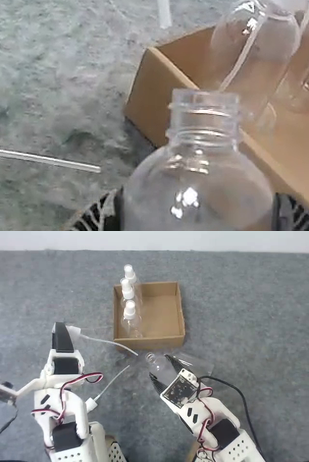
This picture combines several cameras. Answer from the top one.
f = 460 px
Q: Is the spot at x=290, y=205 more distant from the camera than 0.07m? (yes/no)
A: yes
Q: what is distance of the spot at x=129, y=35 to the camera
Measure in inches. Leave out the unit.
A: 12.3
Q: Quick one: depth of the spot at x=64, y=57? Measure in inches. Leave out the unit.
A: 11.2
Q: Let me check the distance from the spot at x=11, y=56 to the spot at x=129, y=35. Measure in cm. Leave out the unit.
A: 7.7
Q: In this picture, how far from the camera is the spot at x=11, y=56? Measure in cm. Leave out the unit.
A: 27.5
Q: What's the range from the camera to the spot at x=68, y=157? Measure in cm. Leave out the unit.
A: 24.0
